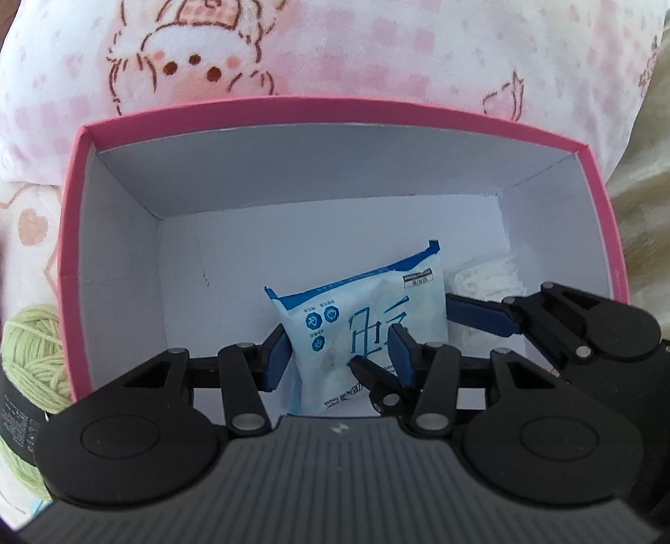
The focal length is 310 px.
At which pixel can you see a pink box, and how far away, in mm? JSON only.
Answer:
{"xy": [335, 105], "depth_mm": 106}

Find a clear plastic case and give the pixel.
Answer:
(490, 272)

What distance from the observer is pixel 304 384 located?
5.58 inches

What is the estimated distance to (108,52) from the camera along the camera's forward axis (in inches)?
4.05

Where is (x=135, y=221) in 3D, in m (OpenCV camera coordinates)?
(-0.105, -0.019, 0.137)

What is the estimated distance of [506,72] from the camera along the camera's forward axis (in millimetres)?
162

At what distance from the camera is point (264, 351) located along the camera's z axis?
0.107 meters

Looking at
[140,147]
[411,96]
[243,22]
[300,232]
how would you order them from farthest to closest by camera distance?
[300,232] > [411,96] > [243,22] > [140,147]

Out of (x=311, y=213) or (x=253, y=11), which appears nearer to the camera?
(x=253, y=11)

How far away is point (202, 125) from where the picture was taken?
3.85 inches

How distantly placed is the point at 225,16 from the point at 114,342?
0.158 metres

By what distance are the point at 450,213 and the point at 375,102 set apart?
145mm

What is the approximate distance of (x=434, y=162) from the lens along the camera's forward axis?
0.555ft

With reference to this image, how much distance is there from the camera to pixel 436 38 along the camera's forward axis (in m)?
0.145

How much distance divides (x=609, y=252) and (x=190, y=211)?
0.275 metres

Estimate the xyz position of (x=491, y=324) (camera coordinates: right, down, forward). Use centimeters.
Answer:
(9.0, 3.8, 16.7)

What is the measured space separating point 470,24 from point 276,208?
6.82 inches

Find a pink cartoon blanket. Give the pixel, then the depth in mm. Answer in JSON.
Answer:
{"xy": [377, 50], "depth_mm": 146}

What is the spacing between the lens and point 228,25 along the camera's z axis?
0.385 ft

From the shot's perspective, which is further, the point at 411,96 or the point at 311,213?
the point at 311,213
